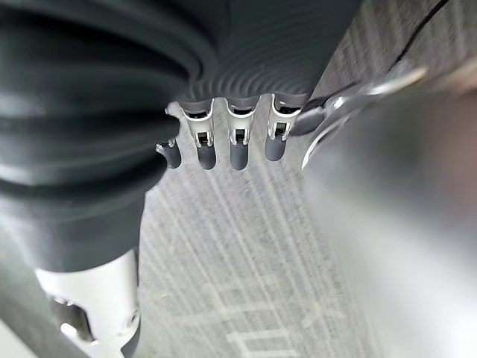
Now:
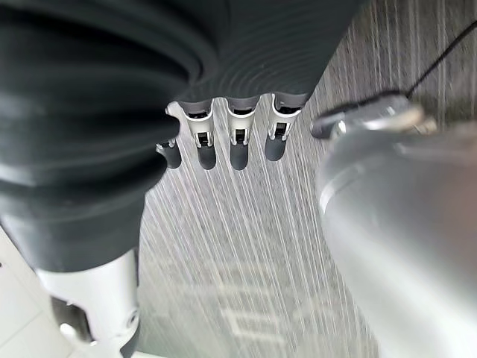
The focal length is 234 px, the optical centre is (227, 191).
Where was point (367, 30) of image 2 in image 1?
hidden
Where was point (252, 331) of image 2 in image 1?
[262, 350]
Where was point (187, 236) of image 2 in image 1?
[180, 263]
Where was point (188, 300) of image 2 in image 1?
[191, 331]
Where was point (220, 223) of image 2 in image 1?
[213, 243]
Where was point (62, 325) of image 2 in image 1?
on the gripper
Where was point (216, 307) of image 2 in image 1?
[221, 333]
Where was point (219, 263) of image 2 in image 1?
[218, 286]
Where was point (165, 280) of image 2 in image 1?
[162, 315]
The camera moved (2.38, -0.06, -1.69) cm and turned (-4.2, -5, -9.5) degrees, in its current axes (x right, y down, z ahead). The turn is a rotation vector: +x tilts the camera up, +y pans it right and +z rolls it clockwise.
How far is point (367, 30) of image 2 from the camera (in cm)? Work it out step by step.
In image 1: hidden, so can't triangulate
Depth by eye ~ 48.2 cm
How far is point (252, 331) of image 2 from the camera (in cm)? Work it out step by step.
In image 1: (262, 350)
Lens distortion: small
Without the rotation = (262, 350) rotated by (4.2, 5, 9.5) degrees = (256, 333)
Parallax in x = 256 - 252 = 4 px, too small to triangulate
Depth by eye ~ 114.7 cm
